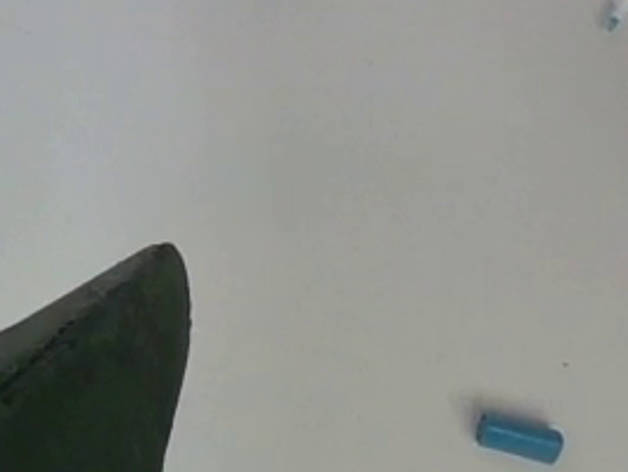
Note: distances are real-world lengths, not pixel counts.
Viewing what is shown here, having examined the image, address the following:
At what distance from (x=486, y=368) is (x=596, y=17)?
0.177 m

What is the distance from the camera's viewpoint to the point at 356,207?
39.9cm

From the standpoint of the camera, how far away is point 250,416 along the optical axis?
36.6 centimetres

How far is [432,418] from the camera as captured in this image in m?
0.376

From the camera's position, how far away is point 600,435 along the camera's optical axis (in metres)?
0.385

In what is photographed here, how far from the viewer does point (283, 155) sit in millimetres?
402

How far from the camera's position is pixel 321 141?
407 mm

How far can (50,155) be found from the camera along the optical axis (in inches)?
15.18

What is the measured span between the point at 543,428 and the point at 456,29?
0.173 m

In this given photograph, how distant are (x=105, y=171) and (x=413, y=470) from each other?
0.155m

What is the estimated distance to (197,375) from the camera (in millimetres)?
368

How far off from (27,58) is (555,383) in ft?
0.767

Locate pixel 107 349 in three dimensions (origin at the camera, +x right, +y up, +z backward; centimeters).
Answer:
(-2.3, -1.3, -12.4)

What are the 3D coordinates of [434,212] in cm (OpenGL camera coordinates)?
(4.9, 1.0, -40.5)

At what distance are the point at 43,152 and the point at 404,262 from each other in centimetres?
13.7

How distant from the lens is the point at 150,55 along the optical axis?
40.6 cm

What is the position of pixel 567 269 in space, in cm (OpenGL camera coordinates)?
(10.3, -1.4, -40.6)
